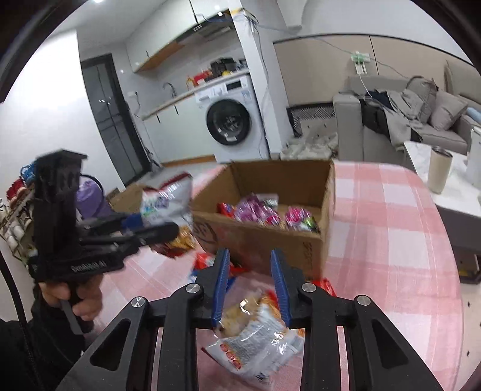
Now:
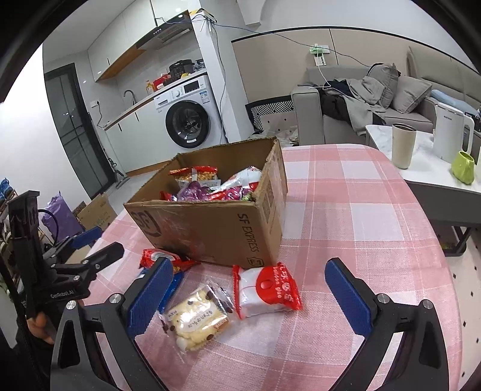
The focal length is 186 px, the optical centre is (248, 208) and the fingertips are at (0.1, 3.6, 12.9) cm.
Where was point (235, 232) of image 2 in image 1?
[298, 252]
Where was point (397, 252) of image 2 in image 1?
[422, 279]
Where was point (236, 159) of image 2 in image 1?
[292, 178]
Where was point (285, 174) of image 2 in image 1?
[335, 196]
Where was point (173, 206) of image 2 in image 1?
[239, 226]
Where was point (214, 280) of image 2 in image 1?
[263, 288]
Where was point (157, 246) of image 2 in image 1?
[209, 251]
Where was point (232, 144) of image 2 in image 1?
[288, 160]
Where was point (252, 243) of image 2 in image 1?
[308, 264]
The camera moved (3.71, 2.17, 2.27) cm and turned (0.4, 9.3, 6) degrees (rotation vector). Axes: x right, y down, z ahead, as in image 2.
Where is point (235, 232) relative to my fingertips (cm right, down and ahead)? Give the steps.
Same point in image 1: (298, 252)
Lens distortion: small
Without the rotation = (298, 252) rotated by (-0.4, -9.3, -6) degrees = (271, 248)
Parallax in x = 271 - 235 = 36 px
Pixels from centre = 271 - 248 = 23 px
Depth = (focal length · move right - pixels from centre · move ahead) / parallax = (186 · 3.71 - 23 · 2.27) / 36 = (690.06 - 52.21) / 36 = 637.85 / 36 = 17.7 cm
Right of the camera = (x - centre x) · depth / focal length = (235 - 248) · 17.7 / 186 = -1.2 cm
Down from the camera = (y - centre y) · depth / focal length = (232 - 208) · 17.7 / 186 = 2.3 cm
Offset = (right, down, depth) - fingertips = (-1.2, 2.3, 17.7) - (0.1, 3.6, 12.9) = (-1.3, -1.3, 4.8) cm
If I closed now, would that point be between the fingertips? no
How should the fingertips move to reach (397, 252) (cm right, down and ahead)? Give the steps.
Same point in image 1: (422, 279)
Lens distortion: too large to triangulate
Depth ≈ 17.7 cm
Right of the camera ≈ 19.2 cm
Down from the camera ≈ 5.7 cm
Offset = (right, down, depth) - fingertips = (19.2, 5.7, 17.7) - (0.1, 3.6, 12.9) = (19.1, 2.1, 4.8) cm
If I closed now, would that point be between the fingertips? no
